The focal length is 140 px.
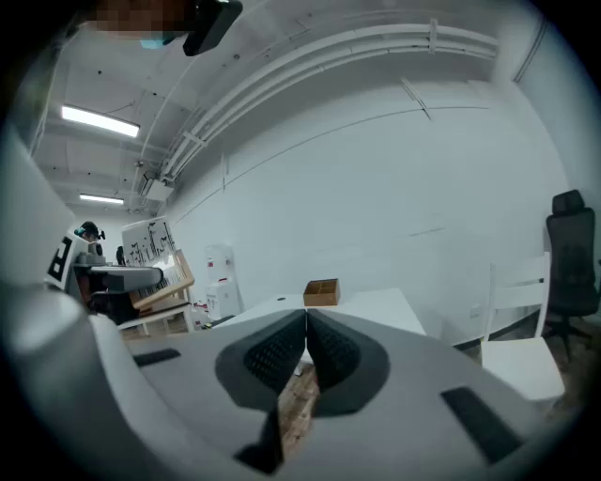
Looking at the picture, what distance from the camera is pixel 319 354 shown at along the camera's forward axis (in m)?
0.08

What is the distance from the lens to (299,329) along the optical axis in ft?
0.30

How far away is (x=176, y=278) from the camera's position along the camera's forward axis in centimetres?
18.1
